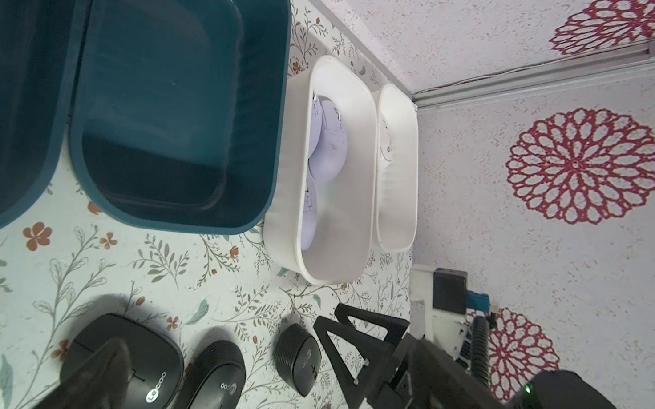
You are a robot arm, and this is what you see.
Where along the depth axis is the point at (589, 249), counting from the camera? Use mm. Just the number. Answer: 658
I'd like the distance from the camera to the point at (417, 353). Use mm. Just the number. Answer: 97
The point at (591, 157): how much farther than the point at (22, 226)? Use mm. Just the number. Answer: 495
